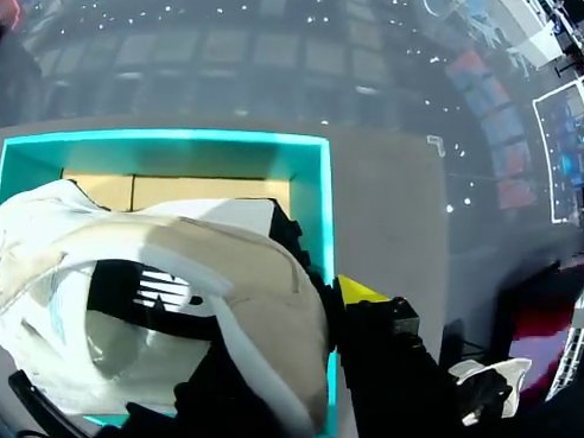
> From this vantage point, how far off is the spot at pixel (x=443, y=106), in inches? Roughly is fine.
16 inches.
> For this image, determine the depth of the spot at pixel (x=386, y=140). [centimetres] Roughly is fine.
37 centimetres.
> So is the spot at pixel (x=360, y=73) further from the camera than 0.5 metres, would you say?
No.
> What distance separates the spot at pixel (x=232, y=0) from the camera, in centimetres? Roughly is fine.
33 centimetres.
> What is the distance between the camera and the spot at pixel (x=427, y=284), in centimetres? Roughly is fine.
37 centimetres.
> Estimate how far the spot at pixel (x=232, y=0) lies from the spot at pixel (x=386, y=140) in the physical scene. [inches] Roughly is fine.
15 inches.
